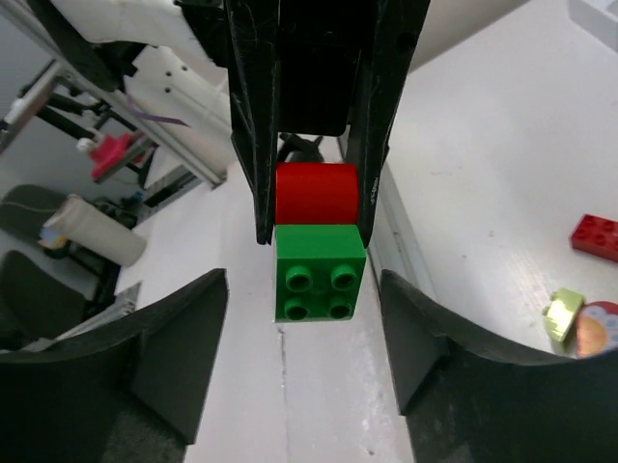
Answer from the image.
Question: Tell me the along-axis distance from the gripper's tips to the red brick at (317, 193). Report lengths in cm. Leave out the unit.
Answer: 2.2

